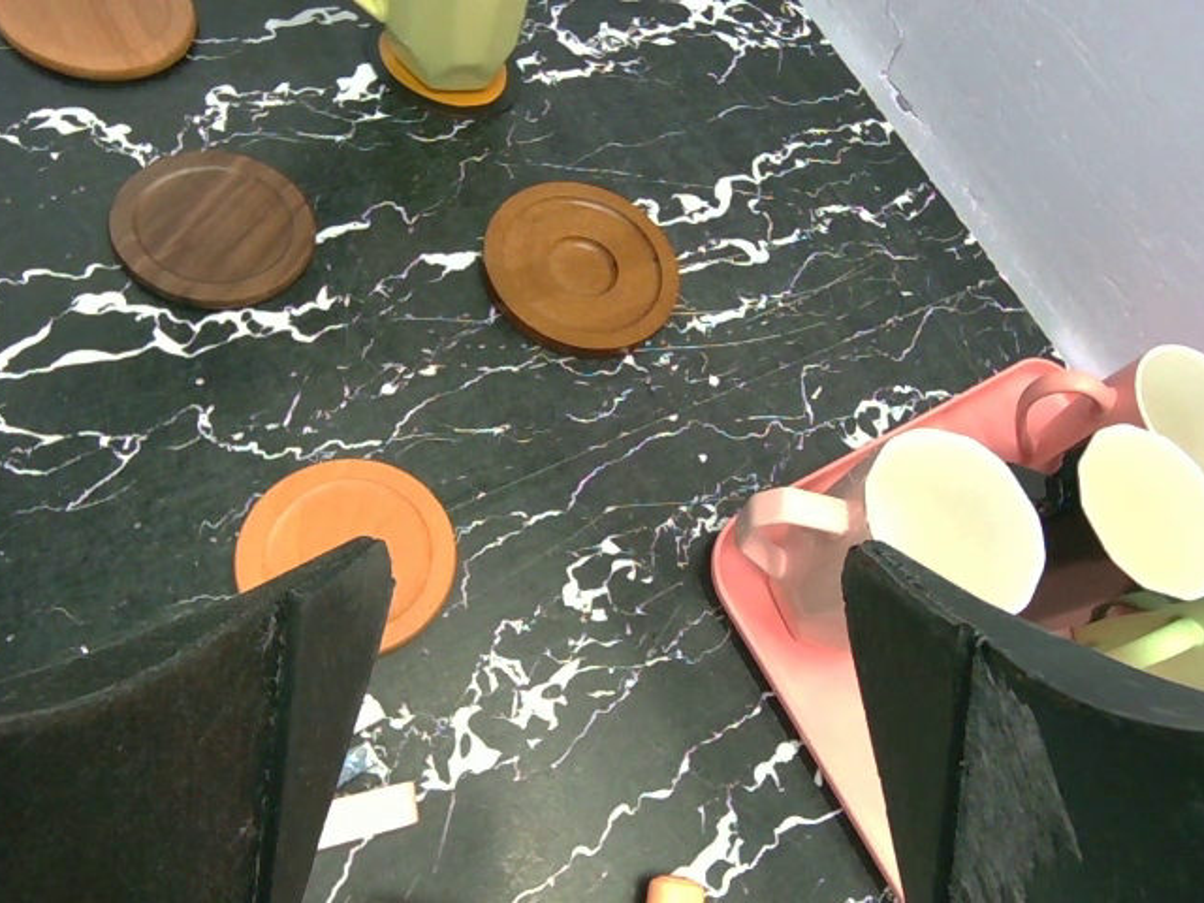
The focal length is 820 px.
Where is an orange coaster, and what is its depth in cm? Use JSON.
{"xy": [345, 499], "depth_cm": 35.9}
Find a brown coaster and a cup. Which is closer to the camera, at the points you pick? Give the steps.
Brown coaster: pixel (211, 221), depth ≈ 39.2 cm
Cup: pixel (932, 499), depth ≈ 32.8 cm
Depths: 32.8 < 39.2
Answer: cup
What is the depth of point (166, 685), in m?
0.081
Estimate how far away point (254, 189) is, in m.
0.405
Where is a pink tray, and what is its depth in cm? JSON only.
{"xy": [809, 672], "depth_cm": 40.2}
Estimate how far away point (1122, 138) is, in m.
0.500
